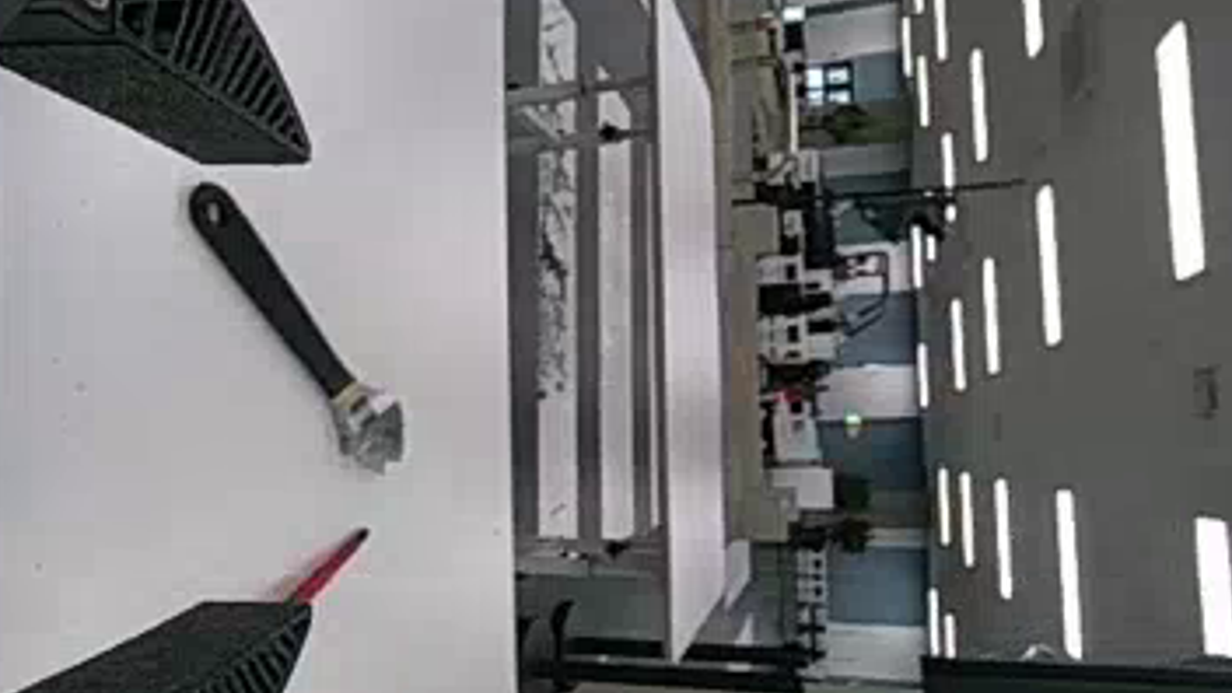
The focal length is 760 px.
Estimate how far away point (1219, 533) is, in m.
3.448
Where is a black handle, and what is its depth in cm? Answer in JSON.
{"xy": [218, 218], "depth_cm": 34.3}
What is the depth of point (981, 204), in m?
8.714
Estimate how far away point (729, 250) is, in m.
6.981
